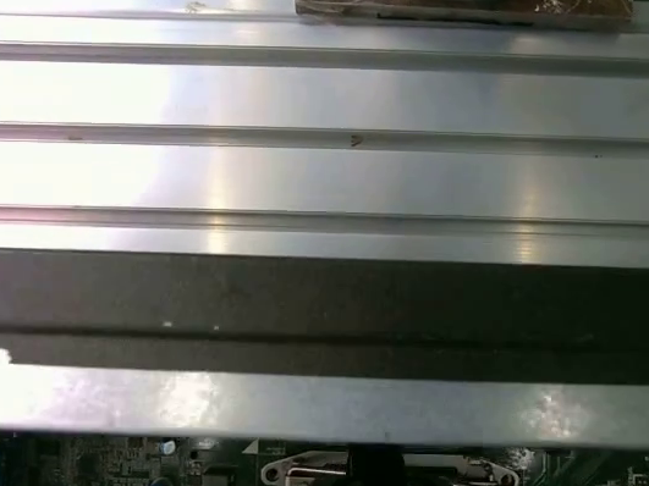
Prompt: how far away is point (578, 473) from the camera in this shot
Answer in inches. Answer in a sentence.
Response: From the viewpoint of this photo, point (578, 473) is 7.3 in away.

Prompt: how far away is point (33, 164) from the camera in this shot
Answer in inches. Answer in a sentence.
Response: From the viewpoint of this photo, point (33, 164) is 9.3 in away.

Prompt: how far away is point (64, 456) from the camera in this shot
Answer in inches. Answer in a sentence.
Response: From the viewpoint of this photo, point (64, 456) is 7.6 in away.

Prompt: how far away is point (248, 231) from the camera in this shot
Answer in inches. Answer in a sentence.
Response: From the viewpoint of this photo, point (248, 231) is 9.1 in away.

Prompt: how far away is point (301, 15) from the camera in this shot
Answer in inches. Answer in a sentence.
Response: From the viewpoint of this photo, point (301, 15) is 9.5 in away.

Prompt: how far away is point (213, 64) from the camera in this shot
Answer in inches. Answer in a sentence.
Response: From the viewpoint of this photo, point (213, 64) is 9.5 in away.

